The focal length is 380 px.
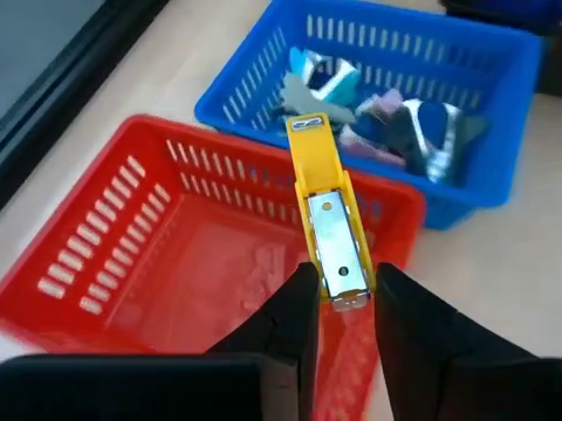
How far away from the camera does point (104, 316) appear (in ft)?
0.664

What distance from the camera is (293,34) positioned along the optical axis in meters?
0.247

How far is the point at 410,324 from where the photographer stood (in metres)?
0.069

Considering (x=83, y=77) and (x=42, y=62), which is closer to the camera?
(x=83, y=77)

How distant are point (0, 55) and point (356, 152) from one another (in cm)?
212.3

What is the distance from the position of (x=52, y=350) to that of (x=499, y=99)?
0.799ft

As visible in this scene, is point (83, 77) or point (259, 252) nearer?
point (259, 252)

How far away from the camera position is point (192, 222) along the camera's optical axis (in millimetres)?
228

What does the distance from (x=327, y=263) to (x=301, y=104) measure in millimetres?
129

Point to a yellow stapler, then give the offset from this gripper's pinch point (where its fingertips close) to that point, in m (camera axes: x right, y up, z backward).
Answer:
[323,211], offset (-0.006, 0.020, 0.003)

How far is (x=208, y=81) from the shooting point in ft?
0.950

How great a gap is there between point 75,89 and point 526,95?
289 millimetres

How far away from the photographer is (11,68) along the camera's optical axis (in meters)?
1.719

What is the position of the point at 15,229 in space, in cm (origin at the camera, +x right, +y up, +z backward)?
(-16.4, -1.2, -24.5)

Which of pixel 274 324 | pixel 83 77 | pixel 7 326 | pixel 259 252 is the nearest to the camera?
pixel 274 324

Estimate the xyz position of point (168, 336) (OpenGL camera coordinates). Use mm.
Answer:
(-57, -65, -197)

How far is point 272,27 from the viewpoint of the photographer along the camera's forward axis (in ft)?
0.756

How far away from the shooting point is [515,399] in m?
0.039

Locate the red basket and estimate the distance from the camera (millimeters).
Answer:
(155,263), 218 millimeters
